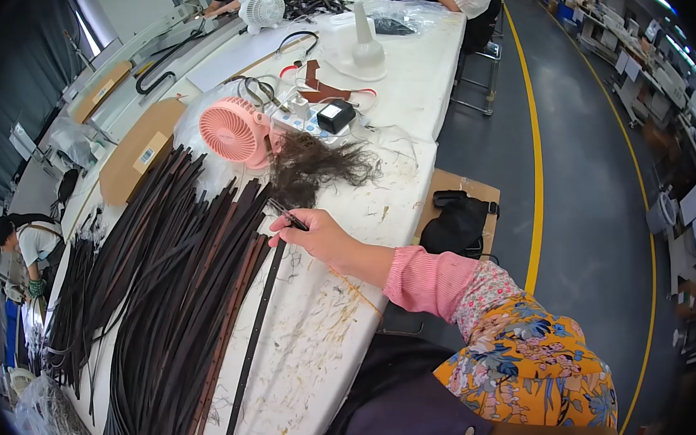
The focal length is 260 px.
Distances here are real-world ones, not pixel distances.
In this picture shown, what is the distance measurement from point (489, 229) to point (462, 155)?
864 millimetres

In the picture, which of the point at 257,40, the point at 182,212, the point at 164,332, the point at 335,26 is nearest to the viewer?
the point at 164,332

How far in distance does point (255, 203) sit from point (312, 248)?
8.78 inches

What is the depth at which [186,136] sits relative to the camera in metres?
0.598

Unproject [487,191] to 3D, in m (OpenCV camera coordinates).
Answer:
(0.465, -0.085, 0.755)

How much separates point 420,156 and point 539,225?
1.148 m

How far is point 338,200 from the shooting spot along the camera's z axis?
0.485 metres

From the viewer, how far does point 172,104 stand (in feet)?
2.253

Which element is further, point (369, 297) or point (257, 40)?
point (257, 40)

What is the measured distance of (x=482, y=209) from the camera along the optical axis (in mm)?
701

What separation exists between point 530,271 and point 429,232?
854mm

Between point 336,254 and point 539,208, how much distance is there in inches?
56.62

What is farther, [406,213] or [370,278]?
[406,213]

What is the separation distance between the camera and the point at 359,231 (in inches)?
17.65

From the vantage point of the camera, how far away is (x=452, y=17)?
895 millimetres

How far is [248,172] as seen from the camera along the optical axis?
1.837 feet

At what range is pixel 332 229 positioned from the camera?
1.155 ft

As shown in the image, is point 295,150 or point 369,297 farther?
point 295,150

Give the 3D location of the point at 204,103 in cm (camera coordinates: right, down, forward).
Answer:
(-40.7, -32.3, 58.9)

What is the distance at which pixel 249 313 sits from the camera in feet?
1.340

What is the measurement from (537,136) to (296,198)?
6.305 ft

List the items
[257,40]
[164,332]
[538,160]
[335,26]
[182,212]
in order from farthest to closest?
[538,160], [257,40], [335,26], [182,212], [164,332]

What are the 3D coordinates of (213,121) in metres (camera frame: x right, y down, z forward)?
(-0.262, -0.188, 0.425)
